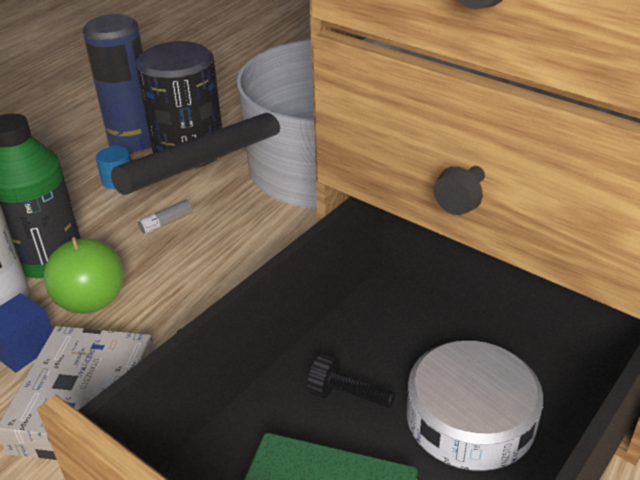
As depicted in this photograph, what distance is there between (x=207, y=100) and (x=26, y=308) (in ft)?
0.895

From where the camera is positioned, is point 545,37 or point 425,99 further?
point 425,99

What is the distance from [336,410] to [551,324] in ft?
0.554

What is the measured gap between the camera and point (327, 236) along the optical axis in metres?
0.545

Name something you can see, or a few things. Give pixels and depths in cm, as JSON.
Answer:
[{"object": "can", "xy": [118, 79], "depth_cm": 74.2}]

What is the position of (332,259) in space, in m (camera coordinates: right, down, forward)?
(0.009, 0.014, 0.564)

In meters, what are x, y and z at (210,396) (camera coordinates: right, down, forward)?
(-0.072, 0.103, 0.502)

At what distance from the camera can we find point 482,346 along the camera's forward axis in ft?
1.684

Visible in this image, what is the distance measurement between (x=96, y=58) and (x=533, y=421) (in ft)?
1.701

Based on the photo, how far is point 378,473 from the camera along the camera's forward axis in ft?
1.462

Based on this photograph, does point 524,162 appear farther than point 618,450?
No

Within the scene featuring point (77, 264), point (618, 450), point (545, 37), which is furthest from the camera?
point (77, 264)

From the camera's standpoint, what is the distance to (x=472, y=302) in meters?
0.592

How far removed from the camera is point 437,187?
1.383 ft

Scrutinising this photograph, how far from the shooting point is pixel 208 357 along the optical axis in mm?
483

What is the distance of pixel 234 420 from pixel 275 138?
0.892 feet

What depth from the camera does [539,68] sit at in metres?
0.377

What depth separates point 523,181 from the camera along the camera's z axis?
16.45 inches
